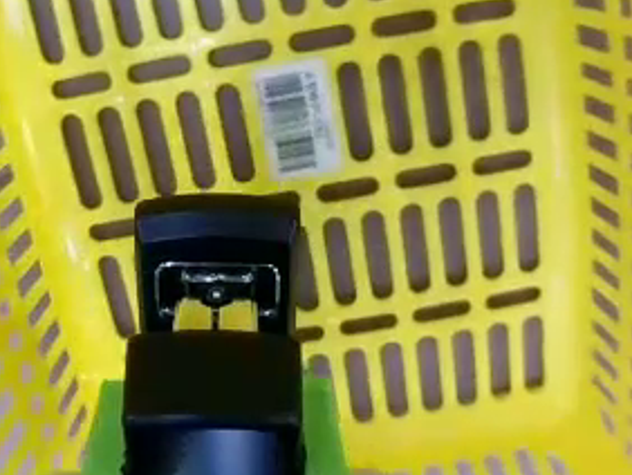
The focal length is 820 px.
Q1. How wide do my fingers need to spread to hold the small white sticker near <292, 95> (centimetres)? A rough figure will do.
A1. It measures about 2 cm.

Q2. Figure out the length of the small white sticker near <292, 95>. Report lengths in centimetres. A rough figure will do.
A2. 4 cm end to end.

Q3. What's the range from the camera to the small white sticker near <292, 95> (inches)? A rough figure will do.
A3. The depth is 11 in.

